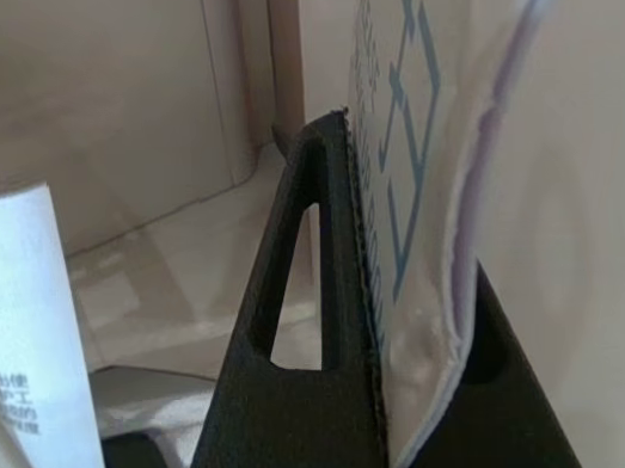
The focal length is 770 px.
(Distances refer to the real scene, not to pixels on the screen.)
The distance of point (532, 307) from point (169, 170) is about 68.9 cm.
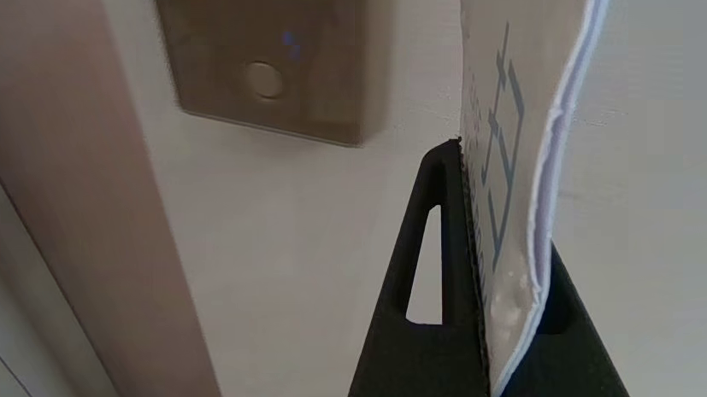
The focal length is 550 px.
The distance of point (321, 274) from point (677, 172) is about 17.5 cm.
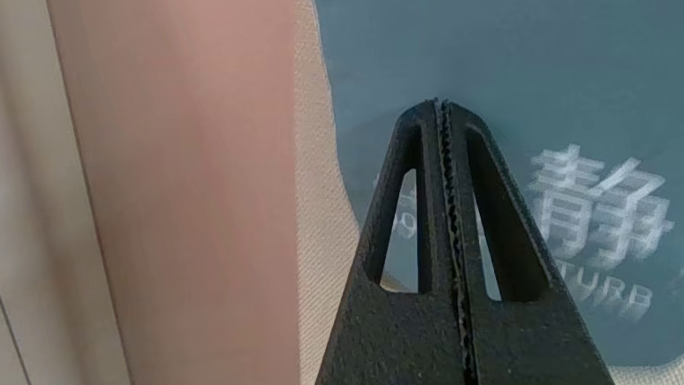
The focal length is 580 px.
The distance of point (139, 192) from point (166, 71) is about 14.0 cm.
